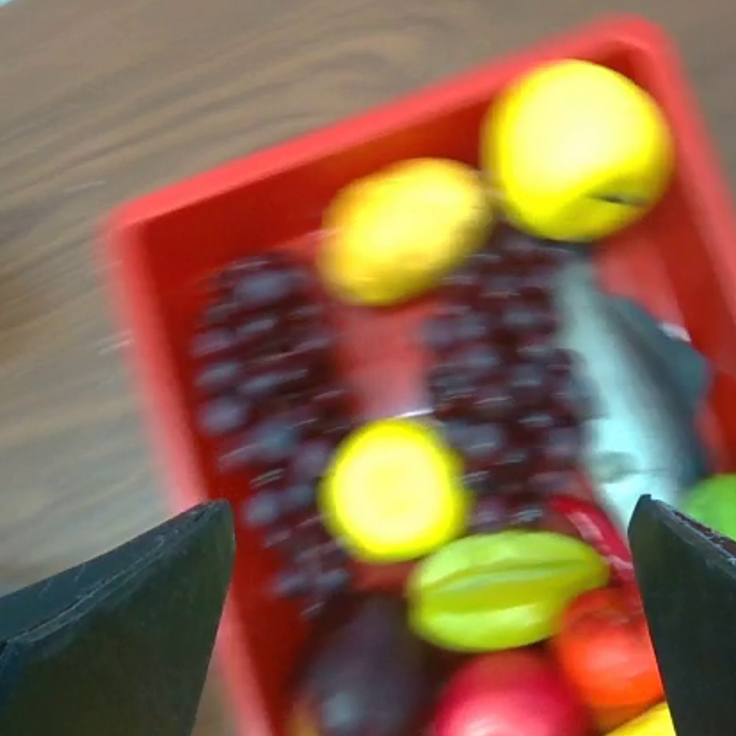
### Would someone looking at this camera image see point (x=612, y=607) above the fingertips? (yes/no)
No.

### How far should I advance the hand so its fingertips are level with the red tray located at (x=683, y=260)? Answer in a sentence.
Along the gripper's pointing direction, the red tray lies ahead of the fingertips by 21.3 cm.

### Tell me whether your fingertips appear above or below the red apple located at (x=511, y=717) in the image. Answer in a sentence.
In the image, the fingertips are above the red apple located at (x=511, y=717).

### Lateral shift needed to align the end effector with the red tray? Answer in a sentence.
To line the gripper up with the red tray, it needs to move 12.8 cm right.

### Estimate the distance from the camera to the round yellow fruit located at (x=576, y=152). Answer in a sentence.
The round yellow fruit located at (x=576, y=152) sits 31.2 cm from the camera.

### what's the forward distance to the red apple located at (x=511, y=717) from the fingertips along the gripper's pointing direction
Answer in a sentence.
The forward offset of the red apple located at (x=511, y=717) from the gripper's fingertips along the gripper's pointing direction is 2.1 cm.

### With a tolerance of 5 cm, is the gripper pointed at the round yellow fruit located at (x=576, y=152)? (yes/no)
No.

